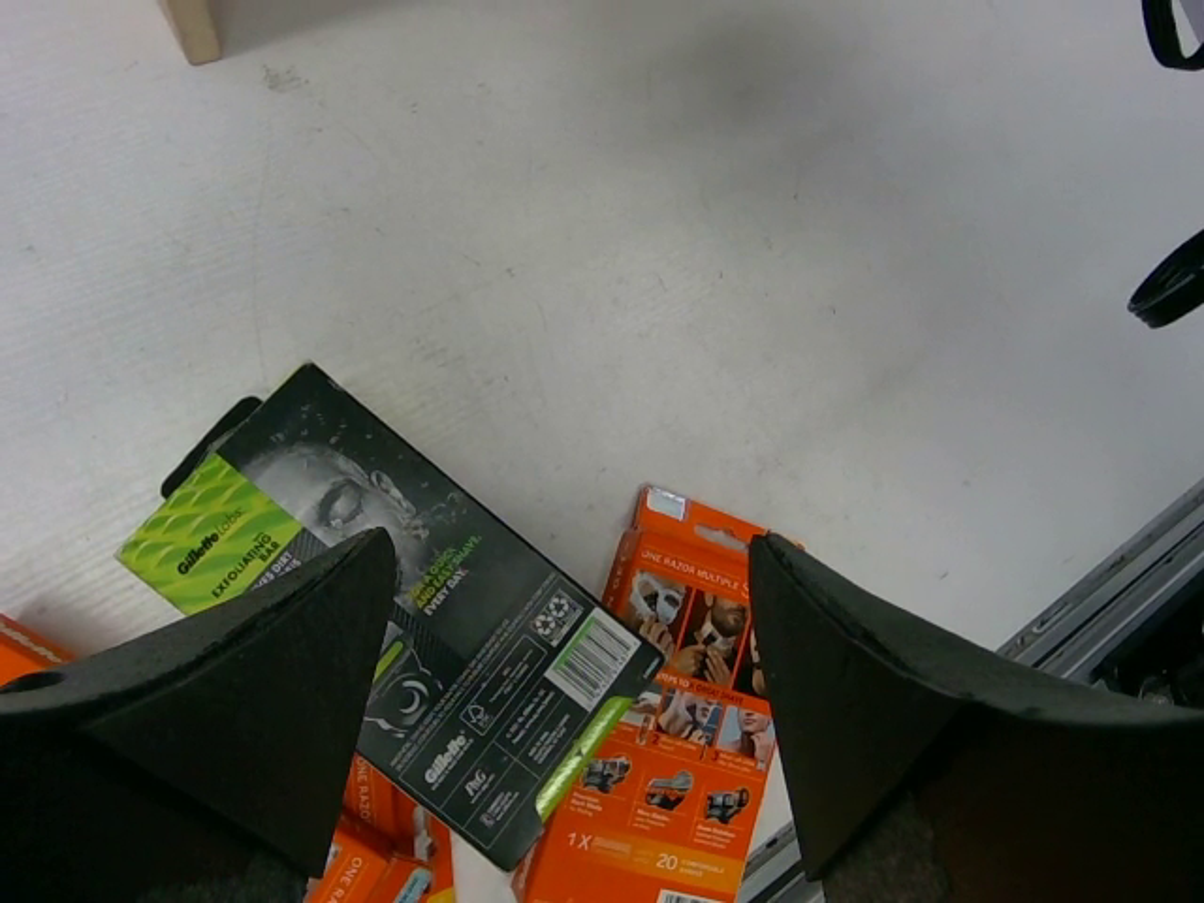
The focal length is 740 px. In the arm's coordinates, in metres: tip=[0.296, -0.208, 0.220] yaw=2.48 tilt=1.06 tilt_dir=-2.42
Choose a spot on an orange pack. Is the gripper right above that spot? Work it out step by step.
Orange pack: at (659, 817)
Where the gripper would land: (475, 555)
Error right in the picture ~ 0.093 m
Error up in the picture ~ -0.116 m
Picture right, in the arm's axes = (cos(yaw), sin(yaw)) = (cos(2.48), sin(2.48)) = (-0.789, 0.614)
Picture up, in the arm's axes = (-sin(yaw), cos(yaw)) = (-0.614, -0.789)
Move = error right * picture right + error up * picture up = 0.093 * (-0.789, 0.614) + (-0.116) * (-0.614, -0.789) = (-0.002, 0.149) m
Target = tip + move = (0.296, -0.208) + (-0.002, 0.149) = (0.294, -0.059) m
Length of the move = sqrt((-0.002)**2 + 0.149**2) = 0.149 m
Lined up (within 0.02 m)? 0.149 >= 0.02, so no
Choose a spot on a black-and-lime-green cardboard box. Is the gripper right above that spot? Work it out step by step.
Black-and-lime-green cardboard box: at (508, 672)
Where the gripper would land: (475, 555)
Error right in the picture ~ 0.013 m
Error up in the picture ~ -0.043 m
Picture right, in the arm's axes = (cos(yaw), sin(yaw)) = (cos(2.48), sin(2.48)) = (-0.789, 0.614)
Picture up, in the arm's axes = (-sin(yaw), cos(yaw)) = (-0.614, -0.789)
Move = error right * picture right + error up * picture up = 0.013 * (-0.789, 0.614) + (-0.043) * (-0.614, -0.789) = (0.016, 0.042) m
Target = tip + move = (0.296, -0.208) + (0.016, 0.042) = (0.312, -0.166) m
Length of the move = sqrt(0.016**2 + 0.042**2) = 0.045 m
Lined up (within 0.02 m)? 0.045 >= 0.02, so no
